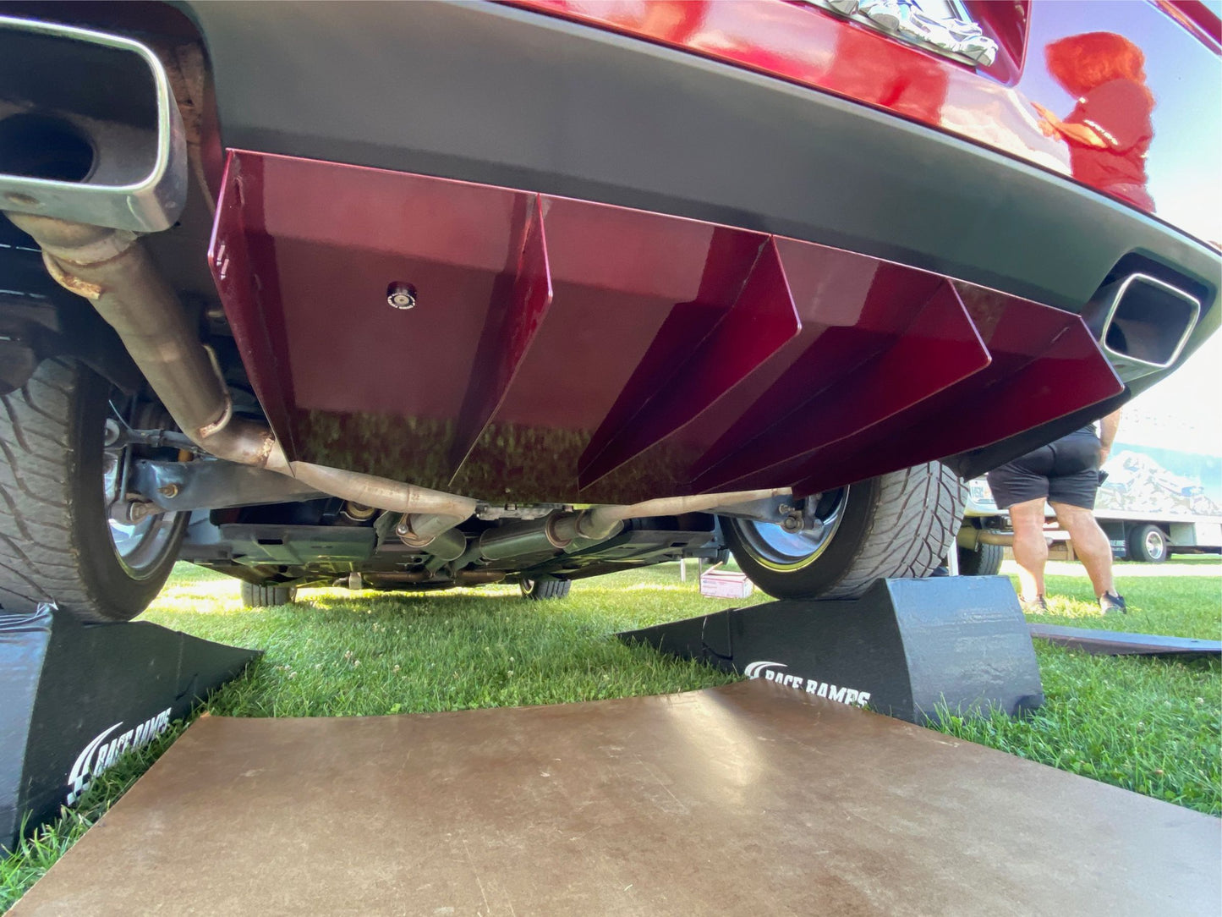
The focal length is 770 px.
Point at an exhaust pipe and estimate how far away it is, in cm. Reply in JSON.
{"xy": [198, 370], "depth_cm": 101.9}
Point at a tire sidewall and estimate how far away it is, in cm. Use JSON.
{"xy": [93, 511], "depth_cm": 129.9}
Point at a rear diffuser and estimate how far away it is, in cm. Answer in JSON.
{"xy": [612, 340], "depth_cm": 100.6}
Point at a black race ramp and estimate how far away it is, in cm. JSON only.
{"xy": [880, 645], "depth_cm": 158.3}
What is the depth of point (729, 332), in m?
1.013
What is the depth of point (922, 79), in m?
0.941
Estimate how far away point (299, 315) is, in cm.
93.9
